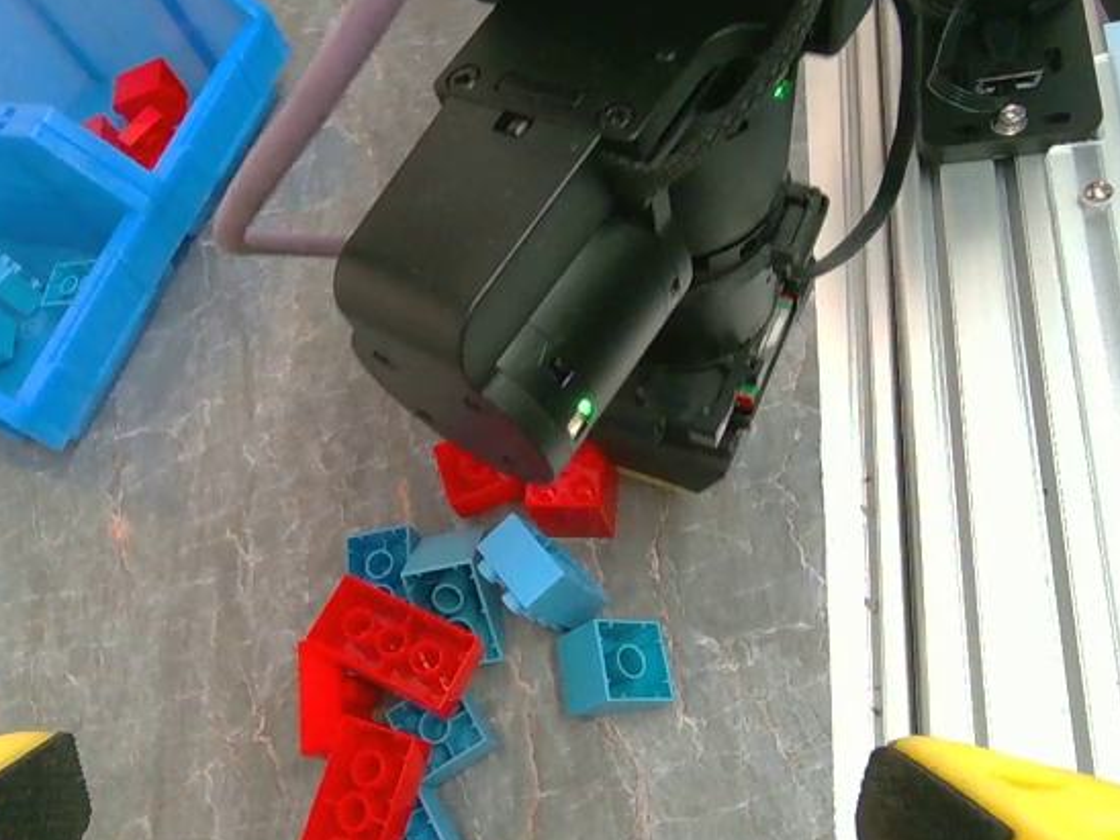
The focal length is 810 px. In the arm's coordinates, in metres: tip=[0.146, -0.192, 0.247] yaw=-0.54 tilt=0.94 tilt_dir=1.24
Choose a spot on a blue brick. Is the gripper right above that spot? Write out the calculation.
Blue brick: pixel (616, 667)
Going straight down, the gripper lands at: (664, 835)
Error right in the image ~ -0.009 m
Error up in the image ~ 0.058 m
Image right, in the arm's axes = (cos(yaw), sin(yaw)) = (cos(-0.54), sin(-0.54)) = (0.858, -0.514)
Image up, in the arm's axes = (-sin(yaw), cos(yaw)) = (0.514, 0.858)
Move = error right * image right + error up * image up = -0.009 * (0.858, -0.514) + 0.058 * (0.514, 0.858) = (0.022, 0.054) m
Goal = tip + move = (0.146, -0.192) + (0.022, 0.054) = (0.168, -0.138) m
Distance to move = sqrt(0.022**2 + 0.054**2) = 0.058 m
Lined up (within 0.02 m)? 0.058 >= 0.02, so no
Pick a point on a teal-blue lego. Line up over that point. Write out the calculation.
Teal-blue lego: pixel (542, 579)
Going straight down, the gripper lands at: (664, 835)
Error right in the image ~ -0.027 m
Error up in the image ~ 0.083 m
Image right, in the arm's axes = (cos(yaw), sin(yaw)) = (cos(-0.54), sin(-0.54)) = (0.858, -0.514)
Image up, in the arm's axes = (-sin(yaw), cos(yaw)) = (0.514, 0.858)
Move = error right * image right + error up * image up = -0.027 * (0.858, -0.514) + 0.083 * (0.514, 0.858) = (0.019, 0.085) m
Goal = tip + move = (0.146, -0.192) + (0.019, 0.085) = (0.165, -0.107) m
Distance to move = sqrt(0.019**2 + 0.085**2) = 0.087 m
Lined up before moving (within 0.02 m)? 0.087 >= 0.02, so no
